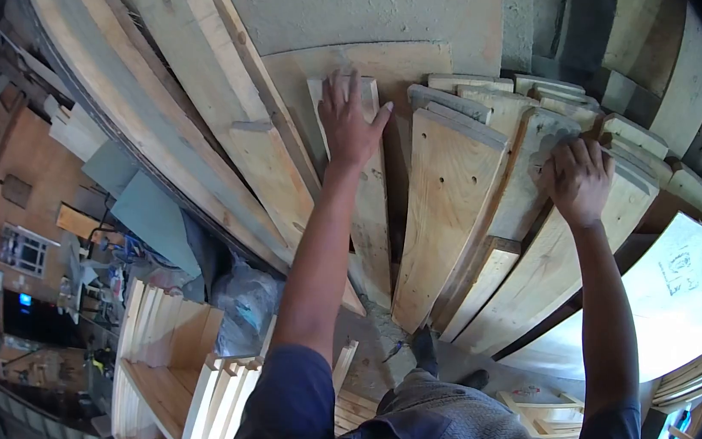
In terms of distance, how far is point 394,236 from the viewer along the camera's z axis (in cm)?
84.3

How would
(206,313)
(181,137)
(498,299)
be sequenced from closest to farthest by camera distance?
(181,137), (498,299), (206,313)

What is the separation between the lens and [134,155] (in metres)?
0.633

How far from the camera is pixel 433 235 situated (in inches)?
21.39

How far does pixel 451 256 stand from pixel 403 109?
12.59 inches

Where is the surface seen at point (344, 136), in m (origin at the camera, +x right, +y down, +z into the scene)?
(-0.010, -0.121, 0.377)

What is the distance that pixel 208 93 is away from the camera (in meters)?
0.436

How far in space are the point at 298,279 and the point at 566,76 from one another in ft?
2.245

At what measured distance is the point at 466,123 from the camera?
0.327 m

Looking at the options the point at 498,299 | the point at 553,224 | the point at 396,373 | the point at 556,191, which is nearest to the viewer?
the point at 556,191

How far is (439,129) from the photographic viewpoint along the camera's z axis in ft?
1.133

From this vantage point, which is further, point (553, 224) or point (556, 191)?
point (553, 224)

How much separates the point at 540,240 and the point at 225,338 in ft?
5.168

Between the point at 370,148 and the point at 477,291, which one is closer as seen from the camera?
the point at 370,148

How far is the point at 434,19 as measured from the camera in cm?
29.0

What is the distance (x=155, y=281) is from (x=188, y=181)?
199.5 centimetres

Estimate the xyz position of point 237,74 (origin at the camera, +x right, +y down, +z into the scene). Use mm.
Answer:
(-193, -251, 381)

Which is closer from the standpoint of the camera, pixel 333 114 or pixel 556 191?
pixel 556 191

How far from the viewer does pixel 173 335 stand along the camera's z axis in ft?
2.089

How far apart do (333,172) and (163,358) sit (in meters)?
0.789

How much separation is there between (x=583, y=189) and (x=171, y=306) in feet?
3.147

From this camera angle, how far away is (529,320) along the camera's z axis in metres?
0.608

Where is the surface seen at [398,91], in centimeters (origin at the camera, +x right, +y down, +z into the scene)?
(8.9, -24.2, 45.7)
